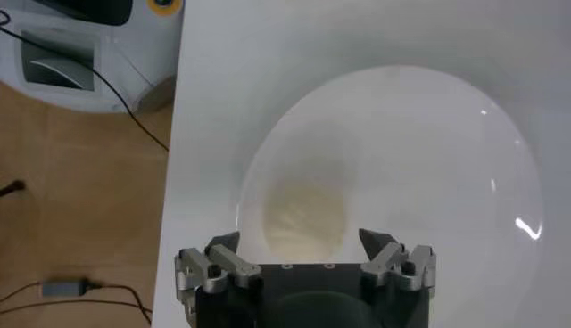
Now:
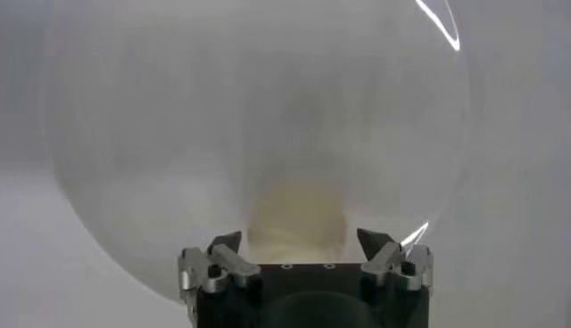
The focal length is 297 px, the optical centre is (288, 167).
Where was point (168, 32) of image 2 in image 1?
[313, 163]
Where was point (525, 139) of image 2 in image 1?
out of view
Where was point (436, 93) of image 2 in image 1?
[511, 212]
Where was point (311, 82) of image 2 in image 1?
[409, 199]
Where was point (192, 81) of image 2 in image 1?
[324, 196]
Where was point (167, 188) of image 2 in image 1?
hidden
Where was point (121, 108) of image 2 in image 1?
[276, 213]
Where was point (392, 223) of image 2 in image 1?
[462, 313]
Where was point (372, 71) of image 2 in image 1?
[458, 193]
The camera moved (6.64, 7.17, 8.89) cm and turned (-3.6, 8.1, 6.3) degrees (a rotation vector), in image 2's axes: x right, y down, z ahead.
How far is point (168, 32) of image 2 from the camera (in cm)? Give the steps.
In image 1: (313, 163)
Lens distortion: small
Without the rotation = (313, 163) rotated by (3.6, -8.1, -6.3) degrees = (269, 144)
Disparity in y = 144 - 32 = 112 px
Pixels from centre = 144 - 167 = -23 px
Depth = (focal length × move down - pixels from centre × move ahead) / disparity = (297 × 7.17 - (-23) × 8.89) / 112 = (2129.49 - (-204.47)) / 112 = 2333.96 / 112 = 20.8 cm
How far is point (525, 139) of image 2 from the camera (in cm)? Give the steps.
In image 1: out of view, so can't triangulate
Estimated depth ≈ 32.2 cm
